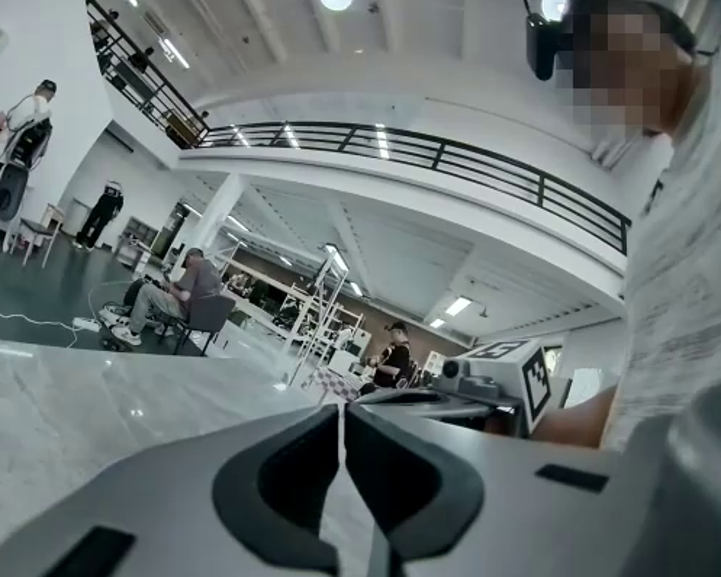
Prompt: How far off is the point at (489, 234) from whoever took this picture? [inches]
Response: 73.2 in.

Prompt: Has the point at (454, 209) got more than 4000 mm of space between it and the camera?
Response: No.

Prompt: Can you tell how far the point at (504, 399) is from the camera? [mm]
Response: 154 mm.

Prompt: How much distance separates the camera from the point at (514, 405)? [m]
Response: 0.142 m.

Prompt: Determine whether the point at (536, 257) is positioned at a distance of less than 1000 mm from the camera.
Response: No.

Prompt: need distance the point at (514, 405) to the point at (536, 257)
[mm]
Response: 2226 mm.

